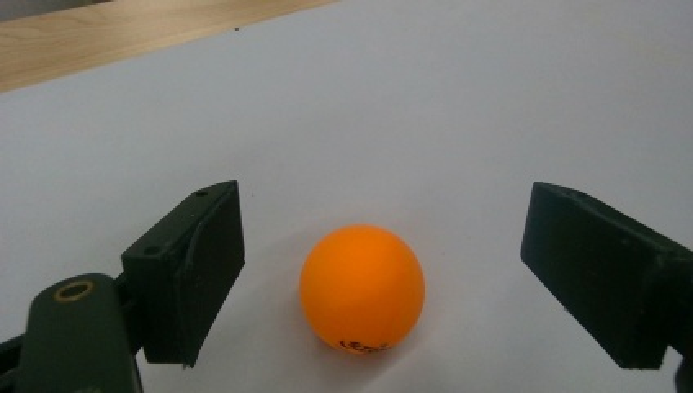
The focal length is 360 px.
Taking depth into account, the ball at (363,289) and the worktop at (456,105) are 142 millimeters apart.
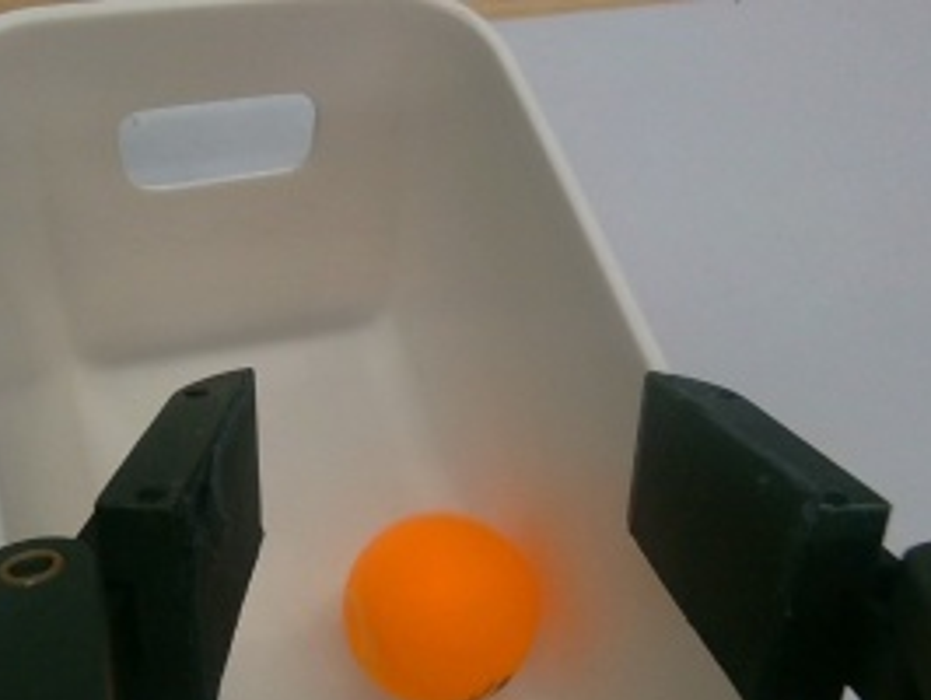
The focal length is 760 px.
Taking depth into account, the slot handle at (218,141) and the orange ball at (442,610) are 172 millimeters apart.
